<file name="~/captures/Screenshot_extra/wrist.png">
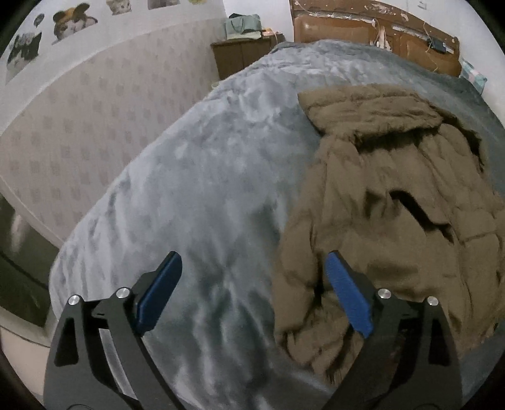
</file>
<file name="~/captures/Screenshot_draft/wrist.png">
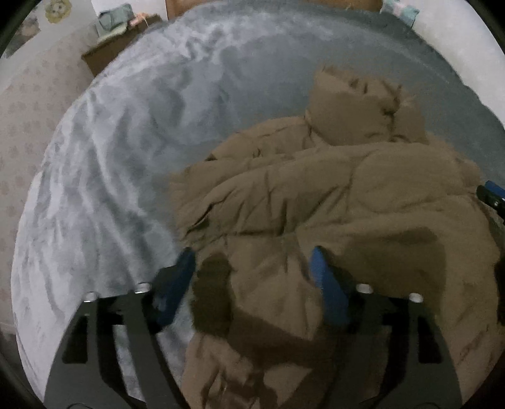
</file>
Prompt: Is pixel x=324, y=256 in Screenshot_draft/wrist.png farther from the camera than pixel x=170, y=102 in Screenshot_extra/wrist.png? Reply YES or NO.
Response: NO

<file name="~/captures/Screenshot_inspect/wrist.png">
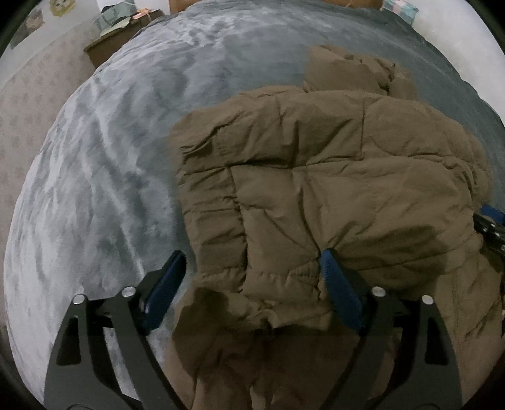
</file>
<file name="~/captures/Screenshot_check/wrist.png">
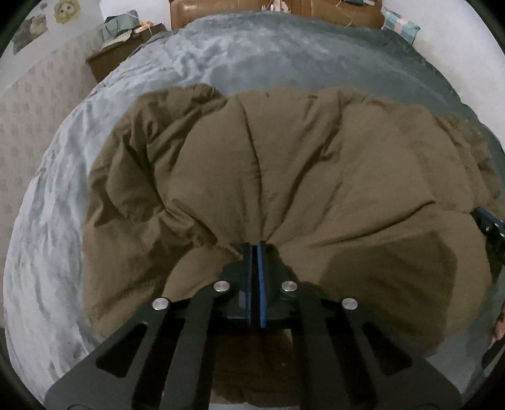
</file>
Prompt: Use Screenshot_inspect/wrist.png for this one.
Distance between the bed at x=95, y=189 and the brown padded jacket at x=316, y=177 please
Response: 0.235 m

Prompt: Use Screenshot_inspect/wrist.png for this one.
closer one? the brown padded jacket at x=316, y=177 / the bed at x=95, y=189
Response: the brown padded jacket

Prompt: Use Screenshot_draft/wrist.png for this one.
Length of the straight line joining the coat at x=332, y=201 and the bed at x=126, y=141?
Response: 0.270 m

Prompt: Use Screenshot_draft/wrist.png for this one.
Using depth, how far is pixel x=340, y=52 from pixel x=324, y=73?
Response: 0.341 m

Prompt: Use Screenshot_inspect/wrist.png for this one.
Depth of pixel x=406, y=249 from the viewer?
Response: 0.079 m

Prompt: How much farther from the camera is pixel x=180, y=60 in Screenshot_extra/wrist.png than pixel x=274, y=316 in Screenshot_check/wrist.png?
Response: 1.101 m

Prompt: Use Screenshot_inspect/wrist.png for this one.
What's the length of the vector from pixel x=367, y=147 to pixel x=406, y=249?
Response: 0.065 m

